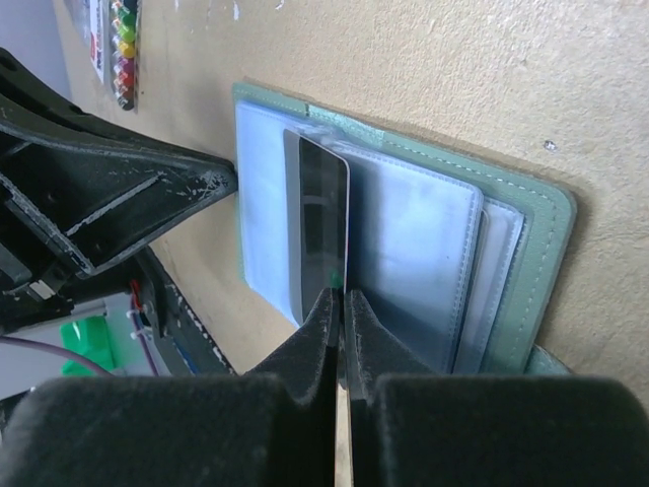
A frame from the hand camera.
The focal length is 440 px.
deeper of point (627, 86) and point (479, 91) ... point (479, 91)
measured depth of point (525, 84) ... 96 millimetres
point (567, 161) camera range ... 92 millimetres
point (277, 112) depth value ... 176 millimetres
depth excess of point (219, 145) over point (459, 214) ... 128 millimetres
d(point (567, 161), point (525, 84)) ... 20 millimetres
